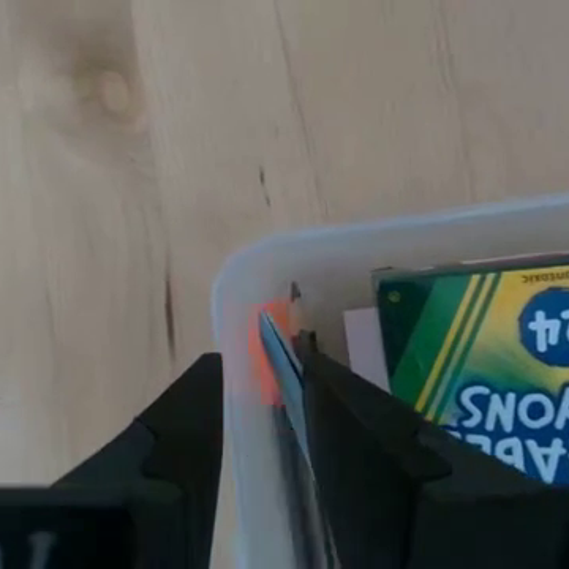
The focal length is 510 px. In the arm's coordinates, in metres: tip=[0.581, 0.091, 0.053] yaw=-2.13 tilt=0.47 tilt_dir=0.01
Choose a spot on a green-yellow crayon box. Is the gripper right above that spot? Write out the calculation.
Green-yellow crayon box: at (558, 353)
Where the gripper would land: (288, 356)
Error right in the picture ≈ 0.058 m
Error up in the picture ≈ 0.005 m
Picture right, in the arm's axes = (cos(yaw), sin(yaw)) = (cos(-2.13), sin(-2.13)) = (-0.531, -0.848)
Picture up, in the arm's axes = (-sin(yaw), cos(yaw)) = (0.848, -0.531)
Move = error right · picture right + error up · picture up = 0.058 · (-0.531, -0.848) + 0.005 · (0.848, -0.531) = (-0.027, -0.052) m
Goal = tip + move = (0.581, 0.091) + (-0.027, -0.052) = (0.554, 0.039) m
Length of the move = √((-0.027)² + (-0.052)²) = 0.059 m
Lined up (within 0.02 m)? 0.059 ≥ 0.02, so no
